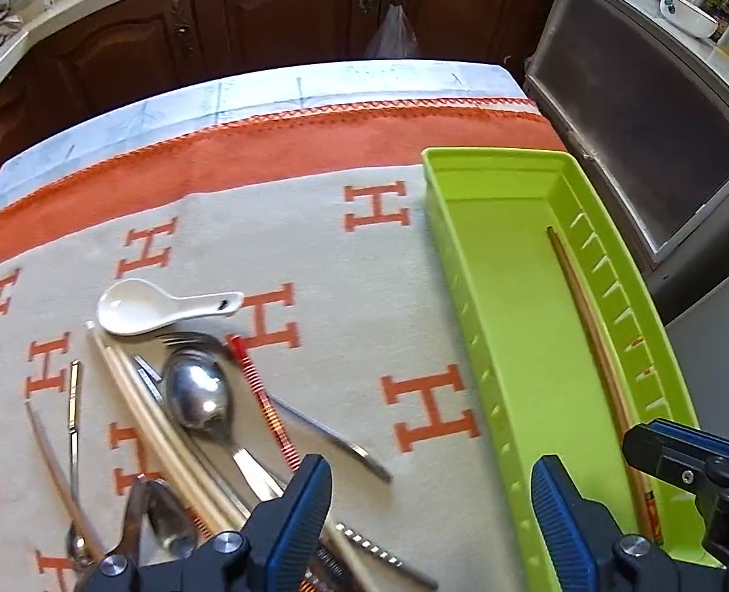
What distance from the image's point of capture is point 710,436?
0.110m

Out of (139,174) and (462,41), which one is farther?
(462,41)

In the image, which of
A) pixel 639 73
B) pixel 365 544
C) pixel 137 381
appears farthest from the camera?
pixel 639 73

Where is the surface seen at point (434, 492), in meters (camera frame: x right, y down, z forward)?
(0.035, 0.103, 0.196)

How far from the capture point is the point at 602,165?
657 millimetres

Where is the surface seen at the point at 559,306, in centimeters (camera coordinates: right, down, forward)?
(12.9, 0.4, 25.2)

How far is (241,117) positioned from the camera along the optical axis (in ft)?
1.174

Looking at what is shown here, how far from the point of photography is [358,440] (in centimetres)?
21.1

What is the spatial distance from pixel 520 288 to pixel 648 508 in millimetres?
166

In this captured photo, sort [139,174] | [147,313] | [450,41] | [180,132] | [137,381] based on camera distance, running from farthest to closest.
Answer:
[450,41], [180,132], [139,174], [147,313], [137,381]

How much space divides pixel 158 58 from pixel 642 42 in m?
0.889

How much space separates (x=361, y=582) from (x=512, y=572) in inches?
3.23

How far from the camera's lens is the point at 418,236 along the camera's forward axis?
0.919 feet

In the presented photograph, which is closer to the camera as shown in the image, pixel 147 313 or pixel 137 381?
pixel 137 381

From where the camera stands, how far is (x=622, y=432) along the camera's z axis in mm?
203

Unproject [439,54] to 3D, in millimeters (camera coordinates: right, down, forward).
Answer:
(147, -563, 817)

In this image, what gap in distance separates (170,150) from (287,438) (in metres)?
0.283

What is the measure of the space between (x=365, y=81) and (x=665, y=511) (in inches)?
18.07

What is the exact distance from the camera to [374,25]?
733 mm

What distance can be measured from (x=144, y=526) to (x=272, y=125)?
1.060 ft

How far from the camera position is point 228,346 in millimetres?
225

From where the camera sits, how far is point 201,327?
0.244 meters

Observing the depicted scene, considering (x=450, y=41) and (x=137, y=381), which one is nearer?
(x=137, y=381)
